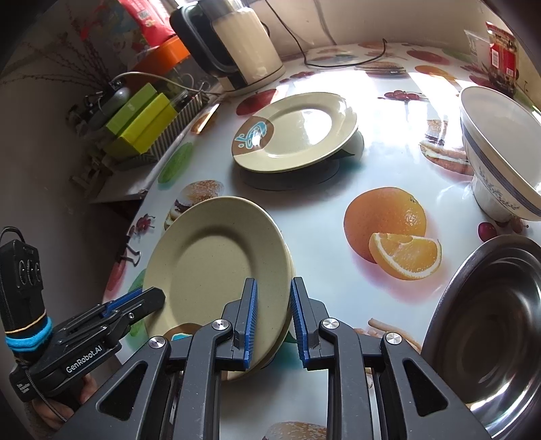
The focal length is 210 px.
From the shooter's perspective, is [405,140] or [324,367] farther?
[405,140]

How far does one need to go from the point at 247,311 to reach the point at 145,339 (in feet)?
0.597

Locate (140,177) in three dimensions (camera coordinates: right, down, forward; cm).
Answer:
(-29.8, -12.1, 39.8)

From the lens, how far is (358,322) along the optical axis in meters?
0.115

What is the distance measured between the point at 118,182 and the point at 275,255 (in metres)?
0.606

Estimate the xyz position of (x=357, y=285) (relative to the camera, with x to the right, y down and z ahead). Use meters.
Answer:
(0.058, 0.037, 0.126)

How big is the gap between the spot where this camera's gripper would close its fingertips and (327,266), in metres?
0.042

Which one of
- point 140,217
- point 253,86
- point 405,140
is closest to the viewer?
point 405,140

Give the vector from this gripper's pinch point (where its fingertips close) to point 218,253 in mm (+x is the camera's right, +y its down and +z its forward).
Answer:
(-42, -18, 33)

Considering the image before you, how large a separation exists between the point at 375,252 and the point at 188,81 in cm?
61.2

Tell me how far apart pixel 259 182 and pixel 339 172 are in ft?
0.267

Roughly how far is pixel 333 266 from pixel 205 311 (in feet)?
0.333

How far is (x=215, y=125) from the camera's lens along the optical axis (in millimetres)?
330

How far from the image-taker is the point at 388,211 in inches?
5.46

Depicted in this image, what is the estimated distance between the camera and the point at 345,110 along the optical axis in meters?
0.187

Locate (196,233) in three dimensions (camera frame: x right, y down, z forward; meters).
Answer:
(-0.066, 0.003, 0.179)

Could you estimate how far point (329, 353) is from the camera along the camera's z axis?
0.214 feet

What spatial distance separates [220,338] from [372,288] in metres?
0.099

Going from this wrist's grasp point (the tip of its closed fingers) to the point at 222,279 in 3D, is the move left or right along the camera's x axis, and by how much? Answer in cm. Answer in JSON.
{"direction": "left", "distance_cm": 3.7}

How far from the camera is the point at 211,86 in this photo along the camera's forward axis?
0.513 m

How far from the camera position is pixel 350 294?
126 mm

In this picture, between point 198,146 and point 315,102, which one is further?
point 198,146

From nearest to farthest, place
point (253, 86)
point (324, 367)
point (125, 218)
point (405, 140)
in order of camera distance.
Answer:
point (324, 367) → point (405, 140) → point (253, 86) → point (125, 218)

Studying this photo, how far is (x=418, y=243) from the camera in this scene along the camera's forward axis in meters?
0.118

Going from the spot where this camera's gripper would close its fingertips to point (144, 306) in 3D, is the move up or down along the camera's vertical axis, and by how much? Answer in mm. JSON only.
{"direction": "down", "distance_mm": 26}

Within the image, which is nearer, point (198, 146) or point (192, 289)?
point (192, 289)

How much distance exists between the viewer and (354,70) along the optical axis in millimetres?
255
